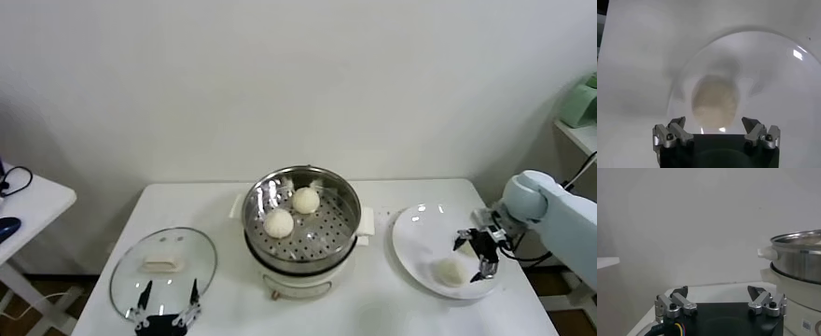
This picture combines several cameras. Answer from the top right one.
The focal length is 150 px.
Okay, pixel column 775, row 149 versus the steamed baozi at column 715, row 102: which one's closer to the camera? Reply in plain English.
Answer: The closer one is pixel column 775, row 149.
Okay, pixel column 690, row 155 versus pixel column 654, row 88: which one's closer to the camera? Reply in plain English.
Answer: The closer one is pixel column 690, row 155.
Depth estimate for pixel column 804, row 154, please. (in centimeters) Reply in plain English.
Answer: Maybe 28.8 centimeters.
